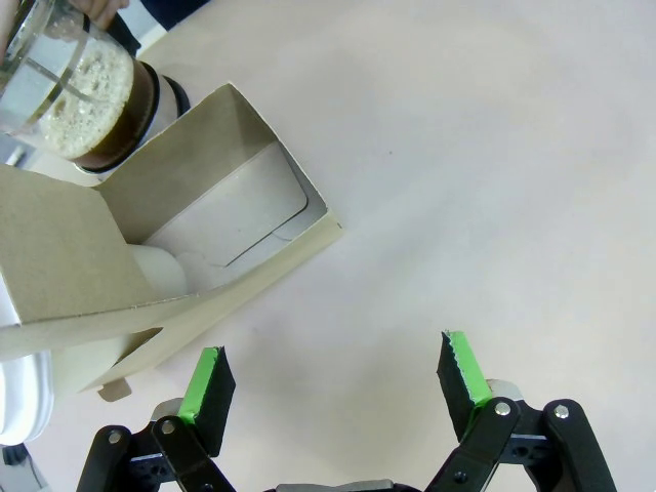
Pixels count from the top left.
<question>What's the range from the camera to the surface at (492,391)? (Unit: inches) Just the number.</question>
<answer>3.8</answer>
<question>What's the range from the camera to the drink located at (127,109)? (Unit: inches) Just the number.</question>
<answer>7.9</answer>
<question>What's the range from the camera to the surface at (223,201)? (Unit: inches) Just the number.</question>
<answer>10.2</answer>
